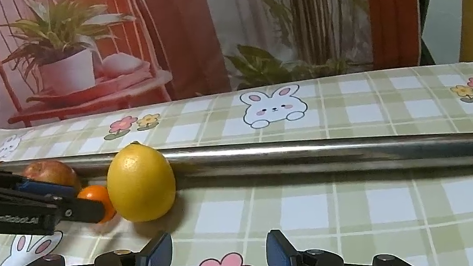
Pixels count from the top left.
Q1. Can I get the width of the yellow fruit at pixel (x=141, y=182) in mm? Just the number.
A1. 56

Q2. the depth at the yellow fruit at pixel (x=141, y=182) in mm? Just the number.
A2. 246

